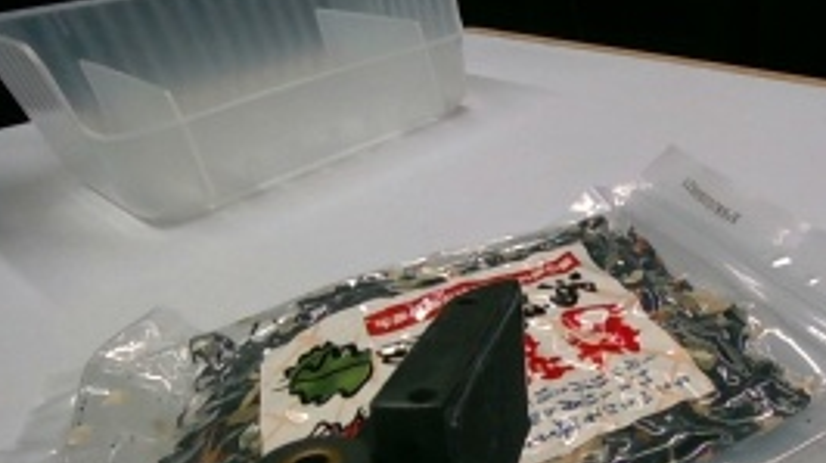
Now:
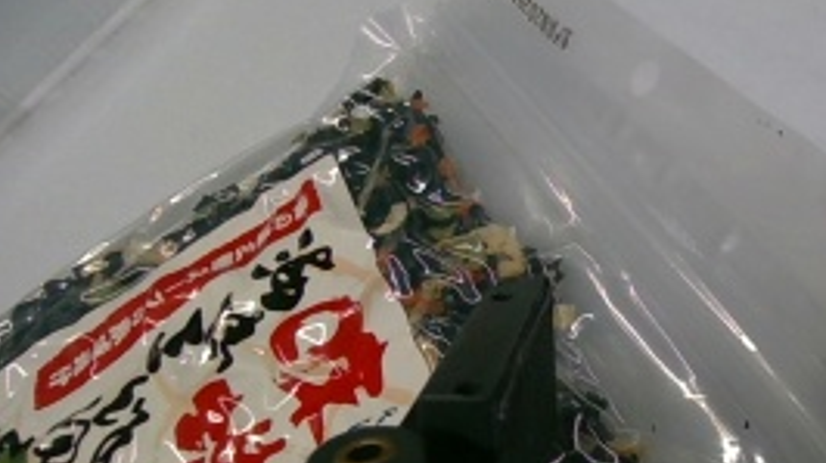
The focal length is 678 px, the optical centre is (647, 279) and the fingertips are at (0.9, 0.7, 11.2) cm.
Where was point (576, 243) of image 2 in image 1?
[755, 303]
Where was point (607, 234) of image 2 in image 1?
[775, 301]
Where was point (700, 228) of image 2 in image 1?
out of view
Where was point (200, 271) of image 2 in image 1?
[490, 283]
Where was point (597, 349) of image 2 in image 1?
[775, 347]
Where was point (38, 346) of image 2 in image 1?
[355, 302]
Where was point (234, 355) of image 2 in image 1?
[530, 323]
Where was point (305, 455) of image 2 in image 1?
[592, 373]
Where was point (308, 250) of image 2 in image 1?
[578, 281]
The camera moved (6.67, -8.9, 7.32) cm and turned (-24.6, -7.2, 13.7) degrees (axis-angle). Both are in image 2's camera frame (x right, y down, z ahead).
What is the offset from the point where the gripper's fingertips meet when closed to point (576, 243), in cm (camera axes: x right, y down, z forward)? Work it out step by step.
In image 1: (755, 303)
Lens distortion: small
Without the rotation = (755, 303) rotated by (24.6, 7.2, -13.7) degrees = (825, -47)
Disparity in y = -47 − 243 = -290 px
Pixels from centre = -47 − 279 = -326 px
Depth = (focal length × move down − pixels from centre × move ahead) ÷ disparity = (678 × (-8.9) − (-326) × 7.32) ÷ (-290) = (-6034.2 − (-2386.32)) ÷ (-290) = -3647.88 ÷ (-290) = 12.6 cm
Right of the camera = (x − centre x) × depth ÷ focal length = (576 − 647) × 12.6 ÷ 678 = -1.3 cm
Down from the camera = (y − centre y) × depth ÷ focal length = (243 − 279) × 12.6 ÷ 678 = -0.7 cm
From the fingertips = (right, down, depth) − fingertips = (-1.3, -0.7, 12.6) − (0.9, 0.7, 11.2) = (-2.2, -1.4, 1.4) cm
Would closing now pinch that exact spot? no
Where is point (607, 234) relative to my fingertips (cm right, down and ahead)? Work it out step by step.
In image 1: (775, 301)
Lens distortion: small
Without the rotation = (775, 301) rotated by (24.6, 7.2, -13.7) degrees = (847, -56)
Disparity in y = -56 − 234 = -290 px
Pixels from centre = -56 − 279 = -335 px
Depth = (focal length × move down − pixels from centre × move ahead) ÷ disparity = (678 × (-8.9) − (-335) × 7.32) ÷ (-290) = (-6034.2 − (-2452.2)) ÷ (-290) = -3582 ÷ (-290) = 12.4 cm
Right of the camera = (x − centre x) × depth ÷ focal length = (607 − 647) × 12.4 ÷ 678 = -0.7 cm
Down from the camera = (y − centre y) × depth ÷ focal length = (234 − 279) × 12.4 ÷ 678 = -0.8 cm
From the fingertips = (right, down, depth) − fingertips = (-0.7, -0.8, 12.4) − (0.9, 0.7, 11.2) = (-1.6, -1.5, 1.2) cm
Would closing now pinch that exact spot? maybe
